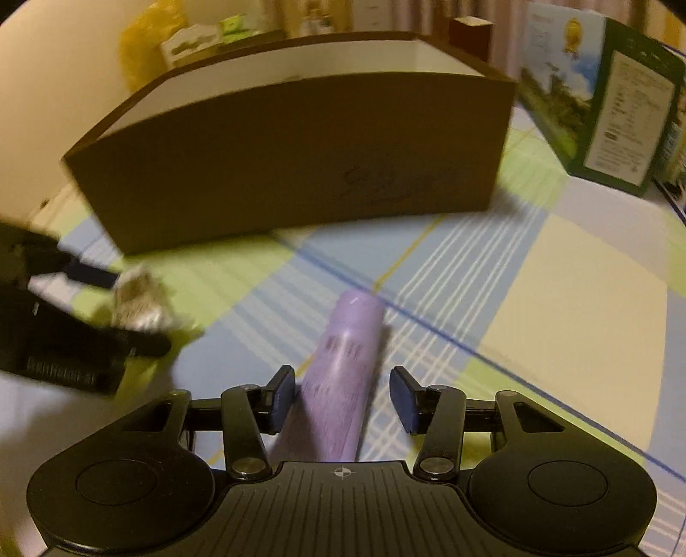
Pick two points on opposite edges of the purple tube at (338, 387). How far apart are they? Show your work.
True span ≈ 2.9 cm
Edge pixels: (306, 373), (368, 400)
Span in the image = √((368 − 306)² + (400 − 373)²) = 68 px
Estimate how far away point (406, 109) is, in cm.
17.3
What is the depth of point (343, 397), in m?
0.127
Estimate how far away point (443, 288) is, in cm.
20.4
